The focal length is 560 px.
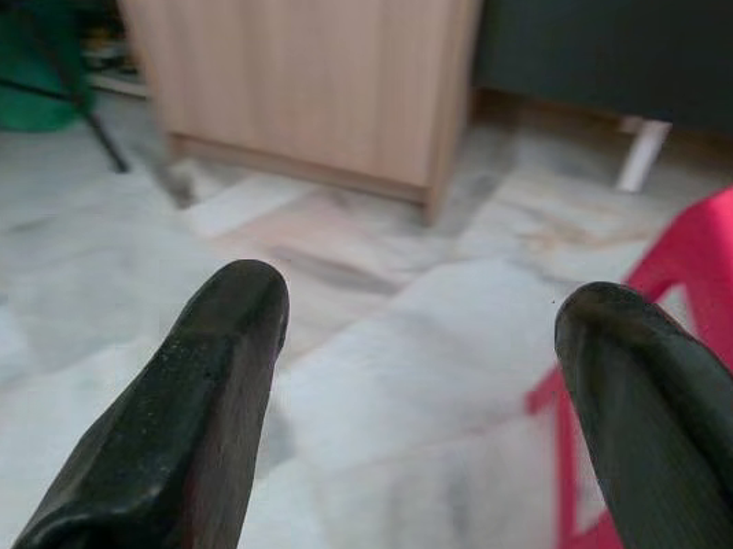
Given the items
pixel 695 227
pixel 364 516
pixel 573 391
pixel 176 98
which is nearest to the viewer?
pixel 573 391

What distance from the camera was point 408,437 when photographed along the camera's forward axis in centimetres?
76.6

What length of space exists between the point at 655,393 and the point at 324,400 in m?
0.753

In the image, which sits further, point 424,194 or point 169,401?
point 424,194

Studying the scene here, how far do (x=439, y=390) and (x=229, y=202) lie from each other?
1.779 feet

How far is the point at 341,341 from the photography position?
2.823ft

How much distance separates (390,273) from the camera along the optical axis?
0.954 meters

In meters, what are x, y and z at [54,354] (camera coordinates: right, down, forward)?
(-0.466, 0.120, 0.835)

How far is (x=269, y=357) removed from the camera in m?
0.100

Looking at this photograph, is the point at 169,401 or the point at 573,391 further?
the point at 573,391

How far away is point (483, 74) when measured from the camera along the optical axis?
97.2 cm

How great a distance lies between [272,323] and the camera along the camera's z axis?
0.322ft

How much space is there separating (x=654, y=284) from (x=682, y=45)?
54.5 cm

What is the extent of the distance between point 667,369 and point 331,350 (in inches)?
31.18

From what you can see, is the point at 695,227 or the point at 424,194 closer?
the point at 695,227

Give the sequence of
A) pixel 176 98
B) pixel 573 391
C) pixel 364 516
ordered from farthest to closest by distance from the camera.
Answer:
pixel 176 98, pixel 364 516, pixel 573 391

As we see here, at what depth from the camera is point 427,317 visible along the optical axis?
2.936 ft

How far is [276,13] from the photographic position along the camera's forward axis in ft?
2.796

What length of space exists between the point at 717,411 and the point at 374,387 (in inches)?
30.13

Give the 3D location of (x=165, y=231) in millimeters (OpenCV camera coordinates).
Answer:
(-360, -77, 1002)

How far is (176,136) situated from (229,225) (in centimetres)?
23.1

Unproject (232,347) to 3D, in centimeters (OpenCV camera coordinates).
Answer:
(-1.7, 0.9, 7.2)

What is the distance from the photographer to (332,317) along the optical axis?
0.889m
